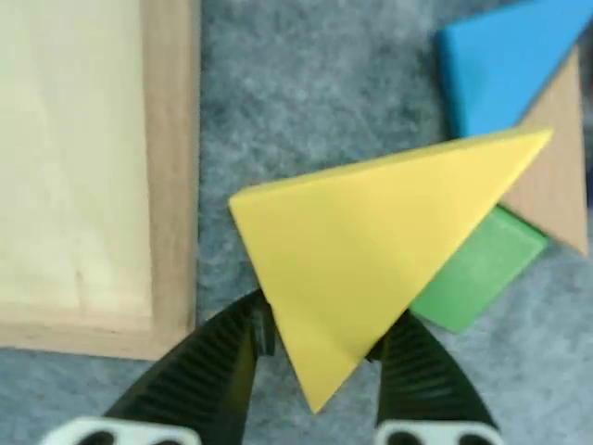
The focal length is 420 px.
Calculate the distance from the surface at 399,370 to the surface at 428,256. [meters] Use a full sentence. Measured in 3D, the distance from the surface at 399,370 to the surface at 428,256 is 0.025 m.
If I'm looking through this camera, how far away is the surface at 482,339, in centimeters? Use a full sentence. The surface at 482,339 appears at a camera distance of 12.0 cm.
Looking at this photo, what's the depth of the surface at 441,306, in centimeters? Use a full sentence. Relative to the camera, the surface at 441,306 sits at a depth of 10.5 cm.
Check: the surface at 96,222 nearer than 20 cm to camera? yes
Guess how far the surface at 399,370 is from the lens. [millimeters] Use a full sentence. From the lens, the surface at 399,370 is about 90 mm away.
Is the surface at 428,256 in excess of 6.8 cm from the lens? yes
